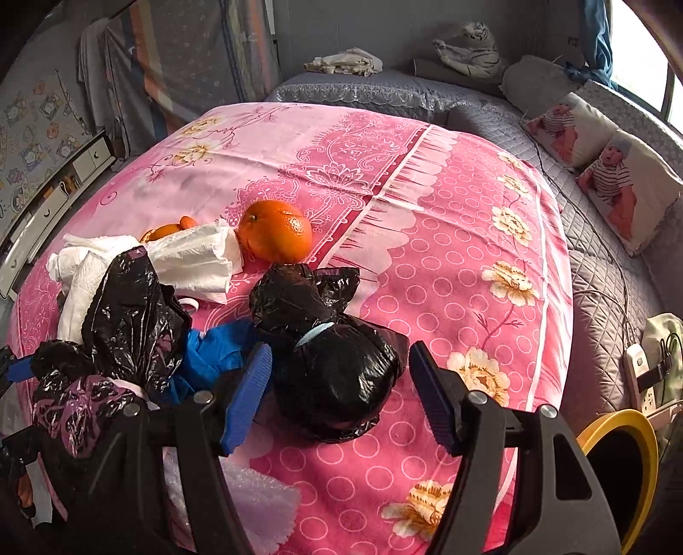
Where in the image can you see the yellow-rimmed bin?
(619, 465)

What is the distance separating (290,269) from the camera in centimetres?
18.2

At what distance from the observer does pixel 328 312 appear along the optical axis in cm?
14.6

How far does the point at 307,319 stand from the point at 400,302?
0.07 meters

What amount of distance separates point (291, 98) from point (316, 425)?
145.7cm

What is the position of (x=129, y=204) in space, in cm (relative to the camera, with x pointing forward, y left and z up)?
(27.6, 30.5, 10.5)

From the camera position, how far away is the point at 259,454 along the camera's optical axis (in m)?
0.12

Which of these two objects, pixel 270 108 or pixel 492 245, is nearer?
pixel 492 245

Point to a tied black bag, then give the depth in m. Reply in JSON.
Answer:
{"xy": [333, 363], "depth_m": 0.114}

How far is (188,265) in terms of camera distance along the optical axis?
0.518 ft

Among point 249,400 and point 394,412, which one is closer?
point 249,400

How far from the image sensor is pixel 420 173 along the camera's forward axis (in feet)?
0.89

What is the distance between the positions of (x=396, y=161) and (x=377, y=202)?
86 mm

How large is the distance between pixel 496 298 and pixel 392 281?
8.0cm

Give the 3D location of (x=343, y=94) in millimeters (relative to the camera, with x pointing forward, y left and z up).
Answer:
(1088, -14, 919)

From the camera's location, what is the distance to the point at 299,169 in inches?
11.36

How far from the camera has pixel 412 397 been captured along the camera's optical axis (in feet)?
0.45

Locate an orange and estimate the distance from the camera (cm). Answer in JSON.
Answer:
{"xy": [275, 231], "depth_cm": 18.9}

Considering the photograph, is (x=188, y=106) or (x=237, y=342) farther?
(x=188, y=106)

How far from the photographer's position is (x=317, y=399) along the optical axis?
0.348 ft
